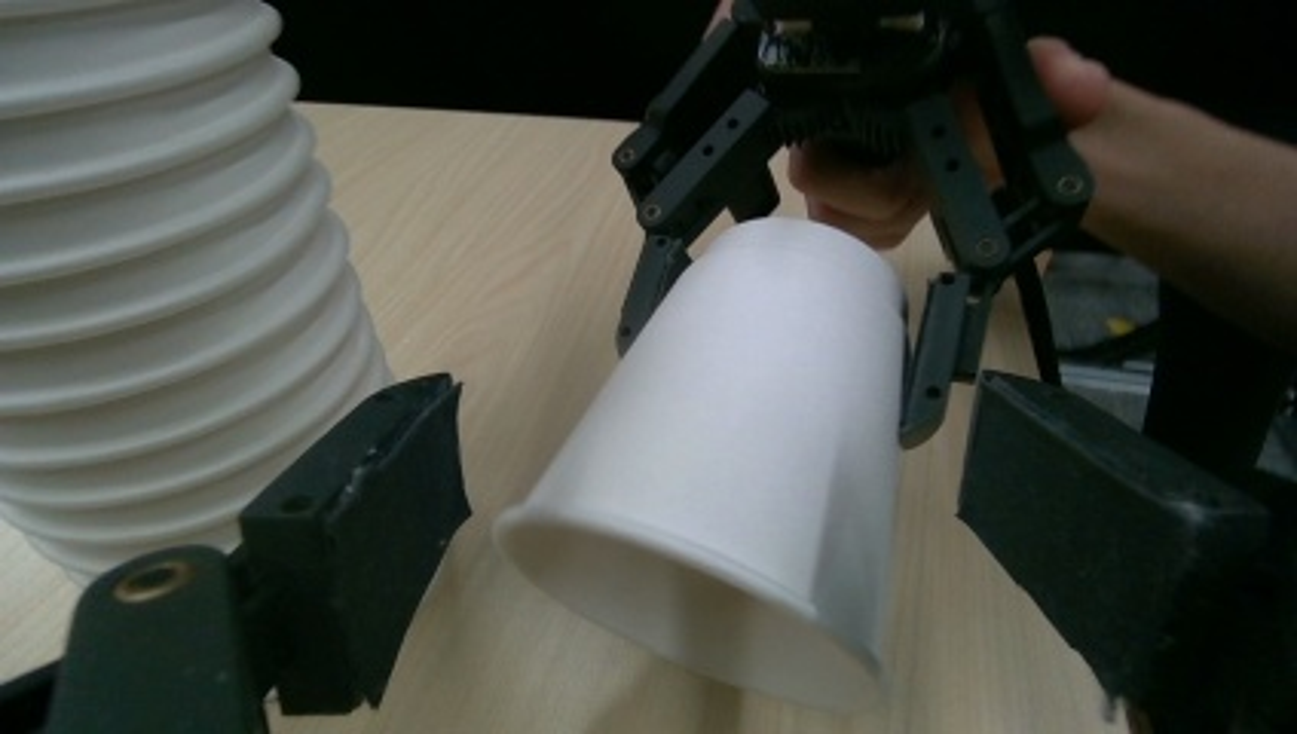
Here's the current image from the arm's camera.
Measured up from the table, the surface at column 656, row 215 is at 101 millimetres.
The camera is 188 millimetres above the table.
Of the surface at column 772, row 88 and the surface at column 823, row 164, the surface at column 772, row 88 is higher.
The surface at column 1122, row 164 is 90 millimetres above the table.
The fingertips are 109 millimetres off the table.
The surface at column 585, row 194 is 0 millimetres above the table.
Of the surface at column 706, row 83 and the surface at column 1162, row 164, the surface at column 706, row 83 is higher.
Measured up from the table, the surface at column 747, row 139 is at 118 millimetres.
